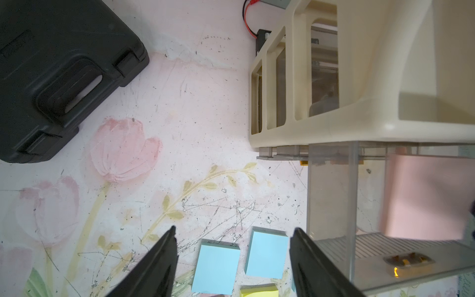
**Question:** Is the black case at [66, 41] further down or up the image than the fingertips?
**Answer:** Up.

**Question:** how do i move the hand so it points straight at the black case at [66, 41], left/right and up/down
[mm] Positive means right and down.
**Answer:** (-227, -103)

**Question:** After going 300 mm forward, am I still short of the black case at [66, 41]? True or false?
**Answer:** False.

